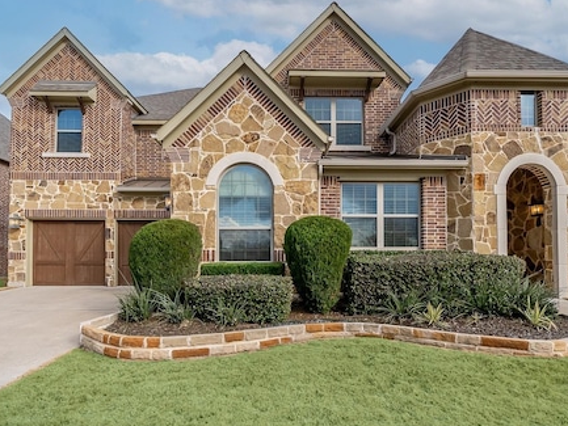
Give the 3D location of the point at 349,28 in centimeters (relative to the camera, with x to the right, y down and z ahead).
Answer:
(232, -643, 1467)

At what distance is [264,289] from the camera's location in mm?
6166

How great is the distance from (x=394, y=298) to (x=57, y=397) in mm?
4716

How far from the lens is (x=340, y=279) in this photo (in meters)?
6.86

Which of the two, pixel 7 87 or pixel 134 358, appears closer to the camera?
pixel 134 358

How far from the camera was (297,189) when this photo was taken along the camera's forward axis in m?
9.03

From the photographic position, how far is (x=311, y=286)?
6720 millimetres

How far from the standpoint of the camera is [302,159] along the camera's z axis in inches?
359

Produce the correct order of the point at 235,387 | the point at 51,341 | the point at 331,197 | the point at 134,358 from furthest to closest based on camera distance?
the point at 331,197 > the point at 51,341 > the point at 134,358 > the point at 235,387

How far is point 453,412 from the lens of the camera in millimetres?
3622

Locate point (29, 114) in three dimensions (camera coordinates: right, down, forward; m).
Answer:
(-8.85, -3.36, 14.41)

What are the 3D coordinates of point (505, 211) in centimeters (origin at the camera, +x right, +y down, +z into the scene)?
(603, 0, 1080)

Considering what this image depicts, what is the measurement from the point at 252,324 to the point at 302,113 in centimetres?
508

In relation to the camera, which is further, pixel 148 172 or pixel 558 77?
pixel 148 172

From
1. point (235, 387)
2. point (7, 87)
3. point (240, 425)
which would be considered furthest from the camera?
point (7, 87)

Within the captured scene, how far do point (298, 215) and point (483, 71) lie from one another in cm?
641

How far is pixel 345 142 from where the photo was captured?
14.2m

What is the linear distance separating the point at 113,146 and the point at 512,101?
41.7 feet

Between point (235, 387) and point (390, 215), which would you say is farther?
point (390, 215)

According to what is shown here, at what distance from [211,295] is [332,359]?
7.48ft

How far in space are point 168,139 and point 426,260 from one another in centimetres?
607

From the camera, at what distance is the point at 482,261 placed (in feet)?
22.2

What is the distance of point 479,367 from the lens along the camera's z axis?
4573 millimetres
